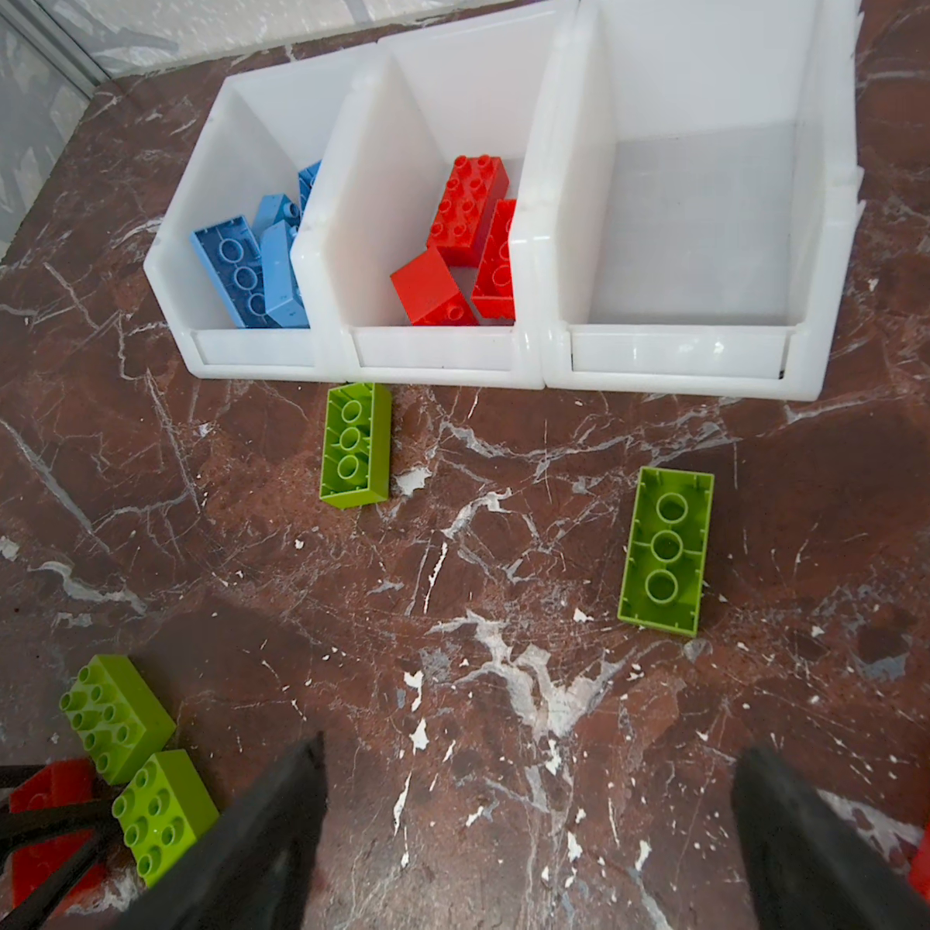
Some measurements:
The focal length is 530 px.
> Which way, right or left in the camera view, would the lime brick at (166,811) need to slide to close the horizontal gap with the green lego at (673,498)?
Right
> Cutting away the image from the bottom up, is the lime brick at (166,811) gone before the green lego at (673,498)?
Yes
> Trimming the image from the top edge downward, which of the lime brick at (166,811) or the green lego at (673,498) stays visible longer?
The lime brick
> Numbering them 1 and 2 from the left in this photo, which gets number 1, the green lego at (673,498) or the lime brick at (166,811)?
The lime brick
